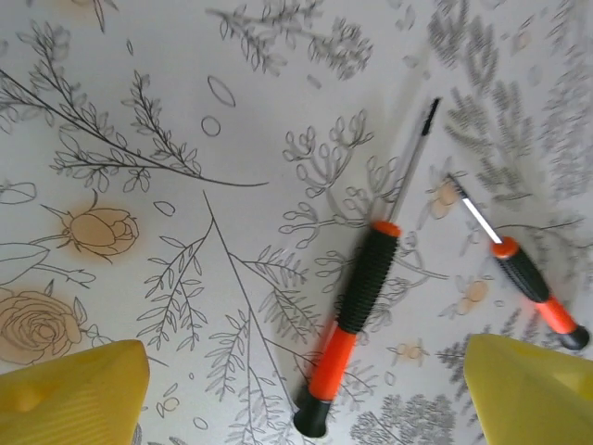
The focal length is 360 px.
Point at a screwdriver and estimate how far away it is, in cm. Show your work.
Location: (515, 263)
Opposite edges: (503, 271), (525, 253)
Apparent span = sqrt((525 - 503)**2 + (271 - 253)**2) = 28 px
Real span ~ 1.3 cm
Depth = focal length * real span / apparent span = 360 * 1.3 / 28 = 16.7 cm
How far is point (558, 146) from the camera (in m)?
0.169
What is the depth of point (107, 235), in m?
0.114
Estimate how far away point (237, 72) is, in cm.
11.4
